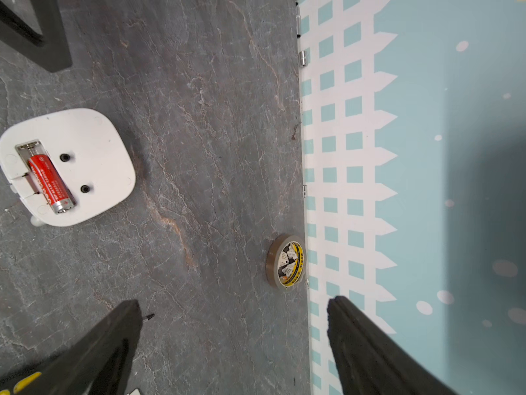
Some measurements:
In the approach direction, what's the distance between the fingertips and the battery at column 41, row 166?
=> 10.7 centimetres.
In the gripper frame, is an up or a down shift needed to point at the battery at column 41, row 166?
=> You'd move up.
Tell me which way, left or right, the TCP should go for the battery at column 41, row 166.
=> I'd say left.
